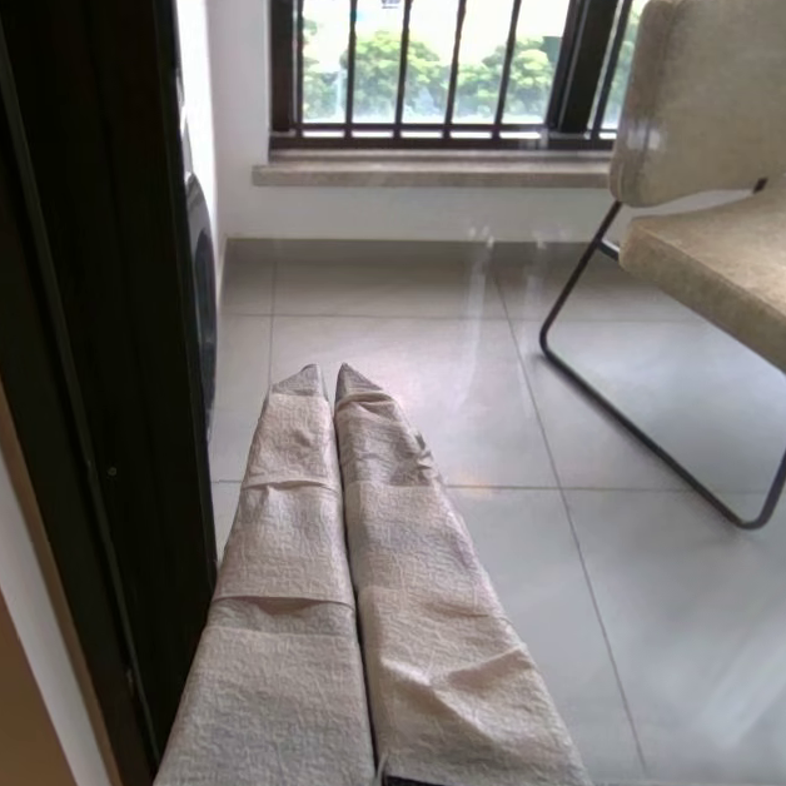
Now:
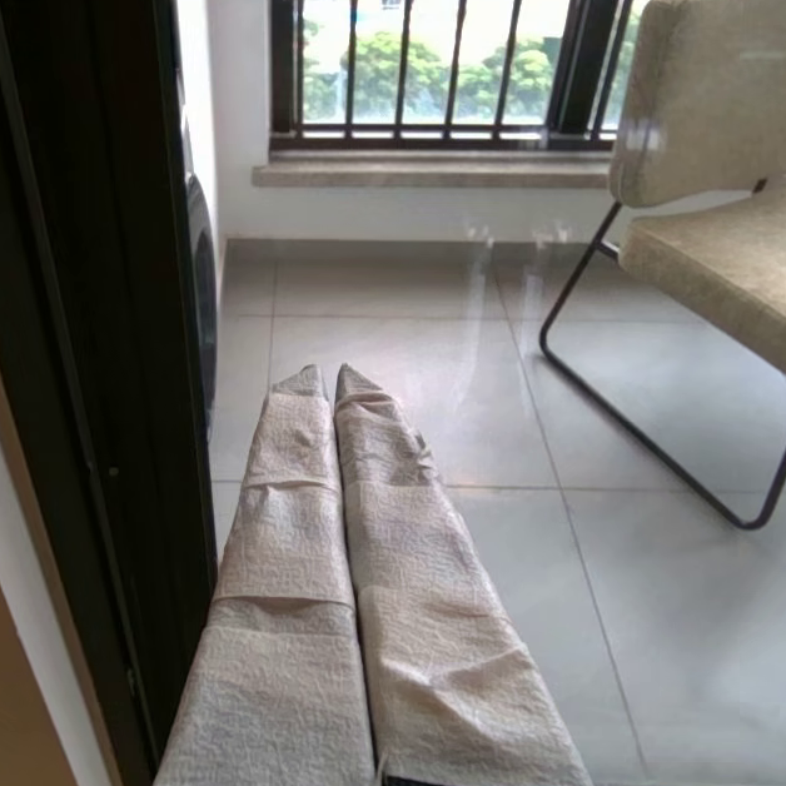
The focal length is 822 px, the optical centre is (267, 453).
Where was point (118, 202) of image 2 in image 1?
[117, 200]
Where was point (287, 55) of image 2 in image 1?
[286, 54]
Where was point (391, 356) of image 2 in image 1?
[391, 355]
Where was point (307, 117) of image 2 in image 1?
[306, 116]
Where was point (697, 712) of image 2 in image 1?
[697, 712]
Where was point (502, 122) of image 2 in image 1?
[502, 121]
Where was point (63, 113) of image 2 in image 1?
[61, 111]
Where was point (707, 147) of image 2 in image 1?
[708, 146]
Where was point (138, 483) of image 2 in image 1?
[137, 483]
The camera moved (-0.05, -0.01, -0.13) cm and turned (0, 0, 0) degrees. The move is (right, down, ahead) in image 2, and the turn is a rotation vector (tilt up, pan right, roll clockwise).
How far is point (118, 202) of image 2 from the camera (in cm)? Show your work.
Match in image 1: (117, 200)
Lens distortion: small
Without the rotation = (117, 200) rotated by (0, 0, 0) degrees = (117, 200)
Parallax in y = 200 - 202 = -2 px, too small to triangulate
Depth by eye ~ 48.4 cm
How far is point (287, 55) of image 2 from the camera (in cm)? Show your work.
Match in image 1: (286, 54)
Lens distortion: small
Without the rotation = (286, 54) rotated by (0, 0, 0) degrees = (286, 54)
Parallax in x = 286 - 287 = -1 px, too small to triangulate
Depth by eye ~ 180.1 cm
